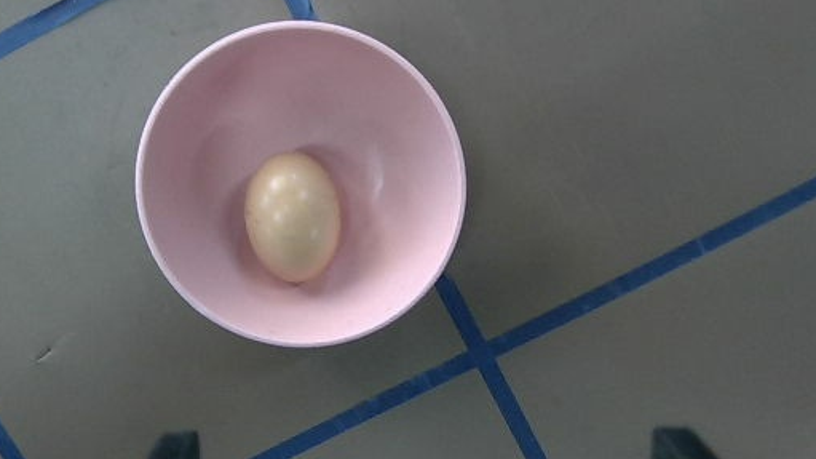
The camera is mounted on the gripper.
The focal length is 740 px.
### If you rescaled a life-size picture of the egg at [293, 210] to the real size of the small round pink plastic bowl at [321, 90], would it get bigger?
yes

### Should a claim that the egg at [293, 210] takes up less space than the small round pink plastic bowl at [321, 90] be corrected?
no

